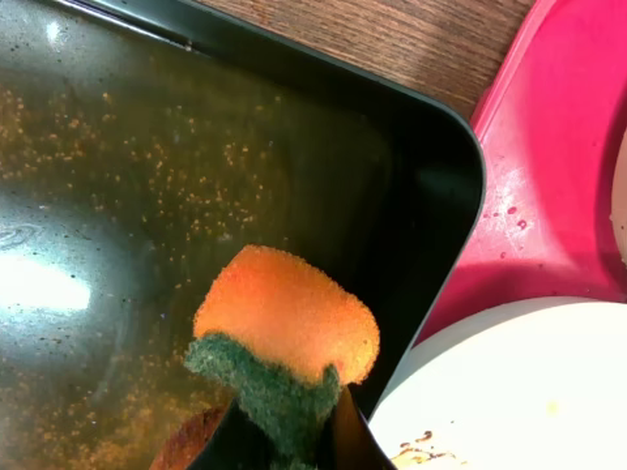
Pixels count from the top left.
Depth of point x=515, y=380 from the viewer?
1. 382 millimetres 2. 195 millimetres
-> 2
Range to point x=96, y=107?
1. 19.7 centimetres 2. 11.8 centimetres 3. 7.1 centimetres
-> 2
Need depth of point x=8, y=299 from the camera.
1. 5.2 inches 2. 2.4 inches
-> 1
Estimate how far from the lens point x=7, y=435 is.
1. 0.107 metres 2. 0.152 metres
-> 2
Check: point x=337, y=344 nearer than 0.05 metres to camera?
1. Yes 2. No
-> 2
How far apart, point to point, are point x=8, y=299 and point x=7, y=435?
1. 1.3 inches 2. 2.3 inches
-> 2
